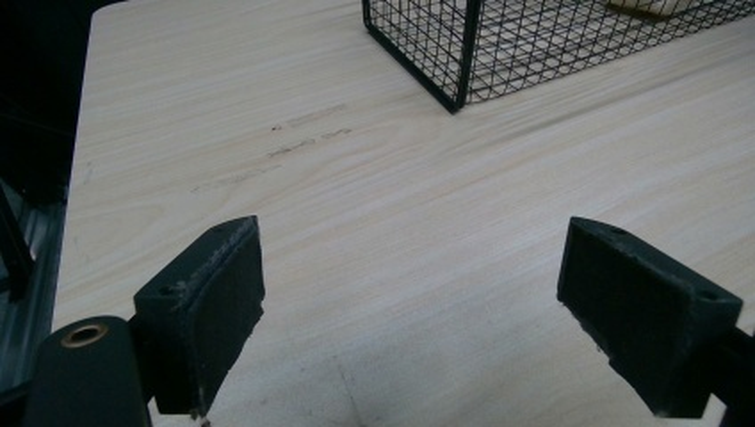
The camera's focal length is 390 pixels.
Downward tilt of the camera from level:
50°
